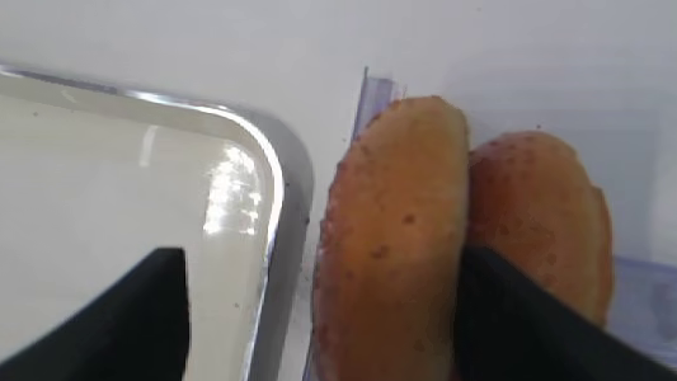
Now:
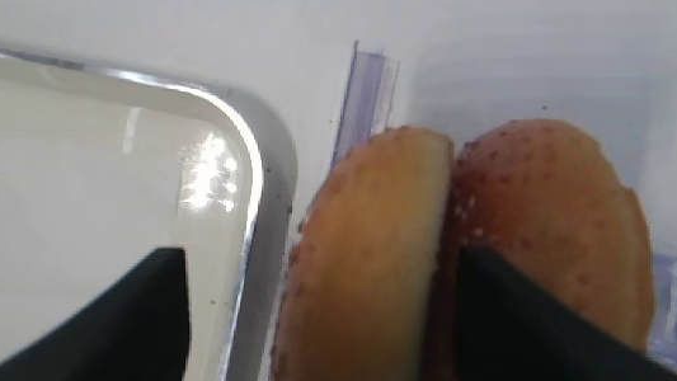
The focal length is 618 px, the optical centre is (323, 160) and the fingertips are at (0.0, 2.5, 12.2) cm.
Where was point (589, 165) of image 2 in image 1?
[562, 167]
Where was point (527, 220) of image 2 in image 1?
[506, 211]
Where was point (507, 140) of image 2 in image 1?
[496, 148]
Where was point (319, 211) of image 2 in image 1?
[343, 188]
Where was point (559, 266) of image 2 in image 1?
[531, 248]
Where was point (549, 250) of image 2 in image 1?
[523, 236]
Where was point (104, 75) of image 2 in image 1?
[127, 96]
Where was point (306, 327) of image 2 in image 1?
[341, 298]
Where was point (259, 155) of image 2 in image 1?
[280, 170]
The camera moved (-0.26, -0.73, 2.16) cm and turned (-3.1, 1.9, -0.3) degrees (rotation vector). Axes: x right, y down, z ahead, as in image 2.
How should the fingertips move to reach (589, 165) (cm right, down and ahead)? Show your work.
In image 1: (562, 167)
Lens distortion: small
Without the rotation = (562, 167) rotated by (3.1, -1.9, 0.3) degrees = (539, 135)
Shift in x = 539 - 589 = -50 px
Pixels from centre = 539 - 323 = 216 px
Depth = (focal length * move right - pixels from centre * move ahead) / shift = (618 * (-0.26) - 216 * 2.16) / (-50) = (-160.68 - 466.56) / (-50) = -627.24 / (-50) = 12.5 cm
Right of the camera = (x - centre x) * depth / focal length = (589 - 323) * 12.5 / 618 = 5.4 cm
Down from the camera = (y - centre y) * depth / focal length = (165 - 160) * 12.5 / 618 = 0.1 cm
Offset = (right, down, depth) - fingertips = (5.4, 0.1, 12.5) - (0.0, 2.5, 12.2) = (5.4, -2.4, 0.3) cm
Between the fingers? no
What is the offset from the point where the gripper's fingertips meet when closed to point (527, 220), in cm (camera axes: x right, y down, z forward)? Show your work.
In image 1: (506, 211)
Lens distortion: small
Without the rotation = (506, 211) rotated by (3.1, -1.9, 0.3) degrees = (483, 178)
Shift in x = 483 - 527 = -44 px
Pixels from centre = 483 - 323 = 160 px
Depth = (focal length * move right - pixels from centre * move ahead) / shift = (618 * (-0.26) - 160 * 2.16) / (-44) = (-160.68 - 345.6) / (-44) = -506.28 / (-44) = 11.5 cm
Right of the camera = (x - centre x) * depth / focal length = (527 - 323) * 11.5 / 618 = 3.8 cm
Down from the camera = (y - centre y) * depth / focal length = (220 - 160) * 11.5 / 618 = 1.1 cm
Offset = (right, down, depth) - fingertips = (3.8, 1.1, 11.5) - (0.0, 2.5, 12.2) = (3.8, -1.4, -0.7) cm
Between the fingers? maybe
